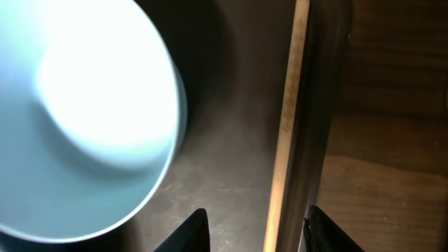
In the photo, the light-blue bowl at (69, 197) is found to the left of the gripper.
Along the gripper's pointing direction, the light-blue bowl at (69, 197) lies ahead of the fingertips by 4.1 centimeters.
